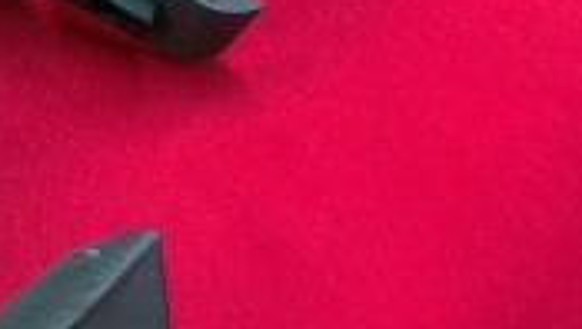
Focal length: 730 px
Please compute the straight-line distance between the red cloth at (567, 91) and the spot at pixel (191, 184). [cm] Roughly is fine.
Roughly 8 centimeters
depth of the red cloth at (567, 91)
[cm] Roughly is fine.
Roughly 14 centimeters
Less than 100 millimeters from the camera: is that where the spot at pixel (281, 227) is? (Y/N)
N
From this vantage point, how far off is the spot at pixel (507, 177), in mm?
Roughly 131 millimeters
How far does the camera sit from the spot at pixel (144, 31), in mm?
Roughly 157 millimeters
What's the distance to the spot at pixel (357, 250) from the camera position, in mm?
Roughly 125 millimeters
